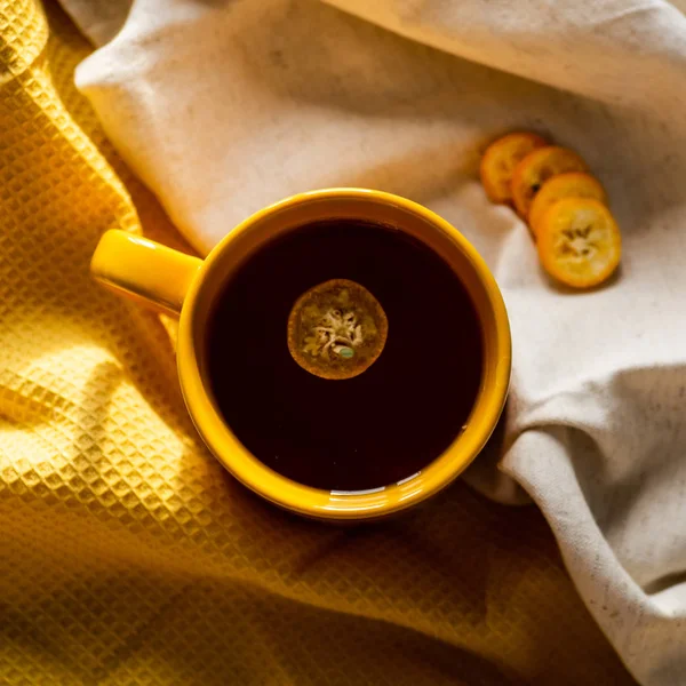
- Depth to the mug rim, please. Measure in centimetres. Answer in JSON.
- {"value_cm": 30.8}
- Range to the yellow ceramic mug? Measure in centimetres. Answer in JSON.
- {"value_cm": 31.7}
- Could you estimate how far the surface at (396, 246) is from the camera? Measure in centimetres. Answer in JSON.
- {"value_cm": 33.2}
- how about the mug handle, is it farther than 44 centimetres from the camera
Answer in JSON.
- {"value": false}
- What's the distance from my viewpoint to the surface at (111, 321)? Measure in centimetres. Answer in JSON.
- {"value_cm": 35.3}
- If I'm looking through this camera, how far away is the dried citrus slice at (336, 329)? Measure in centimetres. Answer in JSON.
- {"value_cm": 33.0}
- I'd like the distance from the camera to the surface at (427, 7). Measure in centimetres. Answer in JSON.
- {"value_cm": 34.3}
